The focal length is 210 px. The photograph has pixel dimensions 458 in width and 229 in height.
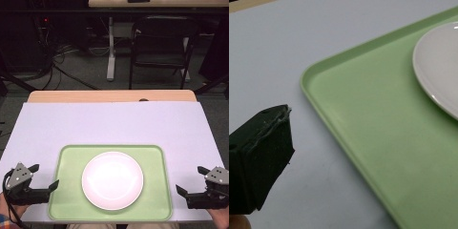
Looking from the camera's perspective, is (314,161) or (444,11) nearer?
(314,161)

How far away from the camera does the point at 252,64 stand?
27.4 centimetres

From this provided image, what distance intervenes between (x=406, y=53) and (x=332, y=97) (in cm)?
11.8

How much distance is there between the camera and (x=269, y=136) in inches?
3.12

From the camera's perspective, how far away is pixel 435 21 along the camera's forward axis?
30.7 centimetres

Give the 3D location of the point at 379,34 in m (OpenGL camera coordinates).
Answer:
(0.053, 0.120, -0.303)

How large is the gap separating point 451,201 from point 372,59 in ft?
0.590

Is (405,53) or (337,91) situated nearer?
(337,91)

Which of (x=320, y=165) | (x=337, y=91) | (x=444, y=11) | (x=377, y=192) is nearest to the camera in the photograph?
(x=377, y=192)

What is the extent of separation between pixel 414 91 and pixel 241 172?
0.636 ft

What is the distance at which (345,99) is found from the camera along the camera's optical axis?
221 mm

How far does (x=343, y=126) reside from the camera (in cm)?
20.1

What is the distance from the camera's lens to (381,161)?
176mm

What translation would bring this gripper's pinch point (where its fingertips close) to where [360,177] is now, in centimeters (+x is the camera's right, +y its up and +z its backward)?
(-0.7, -5.1, -6.2)

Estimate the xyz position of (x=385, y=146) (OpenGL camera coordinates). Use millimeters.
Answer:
(38, -29, -184)

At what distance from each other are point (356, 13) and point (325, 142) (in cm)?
24.9

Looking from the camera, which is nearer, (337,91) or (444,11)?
(337,91)

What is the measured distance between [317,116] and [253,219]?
101 millimetres

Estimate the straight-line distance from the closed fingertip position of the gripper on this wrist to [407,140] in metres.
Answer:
0.087

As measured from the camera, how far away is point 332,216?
15.6 centimetres

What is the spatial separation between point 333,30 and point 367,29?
0.052 metres

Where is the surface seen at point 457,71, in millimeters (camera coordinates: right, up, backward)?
(137, 51, -236)

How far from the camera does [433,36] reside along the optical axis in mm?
263

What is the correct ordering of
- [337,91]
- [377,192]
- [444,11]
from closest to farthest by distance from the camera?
[377,192] < [337,91] < [444,11]

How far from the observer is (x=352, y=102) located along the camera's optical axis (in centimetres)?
21.8

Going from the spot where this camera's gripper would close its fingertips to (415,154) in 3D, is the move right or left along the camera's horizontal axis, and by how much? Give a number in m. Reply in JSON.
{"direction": "right", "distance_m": 0.042}

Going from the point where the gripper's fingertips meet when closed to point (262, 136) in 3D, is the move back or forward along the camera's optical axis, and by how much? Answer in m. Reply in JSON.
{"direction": "back", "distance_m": 0.034}
